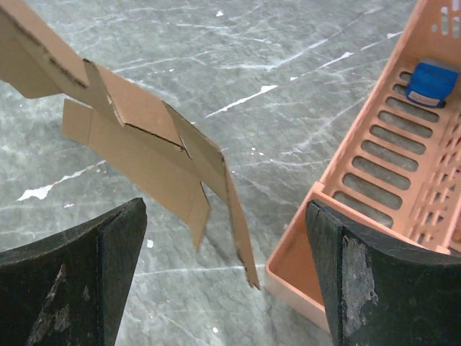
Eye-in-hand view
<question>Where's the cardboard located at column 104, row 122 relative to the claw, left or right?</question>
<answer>Left</answer>
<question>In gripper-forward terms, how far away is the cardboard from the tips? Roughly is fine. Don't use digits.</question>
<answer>Six inches</answer>
